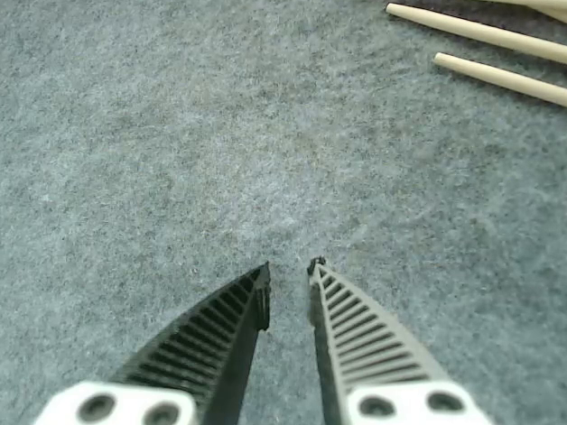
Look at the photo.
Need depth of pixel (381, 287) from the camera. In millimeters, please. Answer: The depth is 151 millimeters.
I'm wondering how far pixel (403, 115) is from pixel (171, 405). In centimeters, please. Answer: Approximately 14.0 centimeters.
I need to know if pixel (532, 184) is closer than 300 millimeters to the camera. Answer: yes
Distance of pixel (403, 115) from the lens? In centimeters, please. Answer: 16.8 centimeters or so.
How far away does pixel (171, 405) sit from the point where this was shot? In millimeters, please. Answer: I'd estimate 71 millimeters.
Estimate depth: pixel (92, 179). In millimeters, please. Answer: About 212 millimeters.
